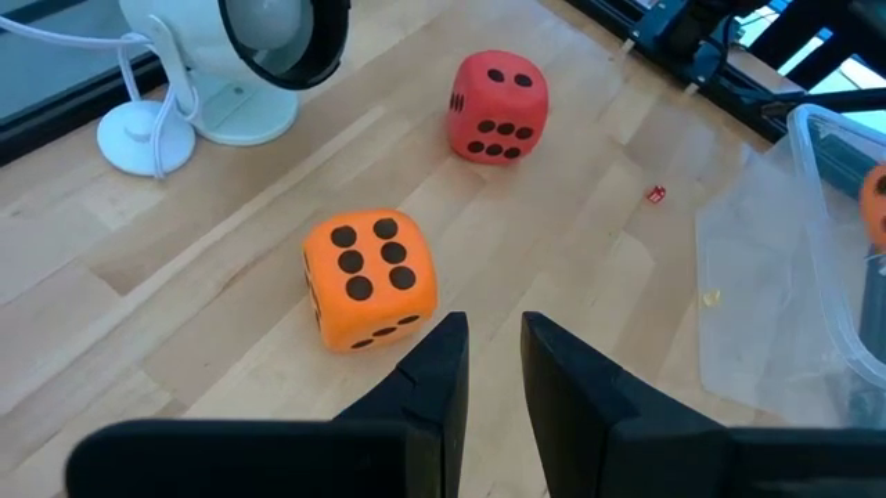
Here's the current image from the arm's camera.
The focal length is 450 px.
Counting only the direction the gripper points, the orange die at [370, 281] is ahead of the jaw tips by 0.187 m.
The lateral shift required before the jaws line up with the orange die at [370, 281] is 0.064 m left.
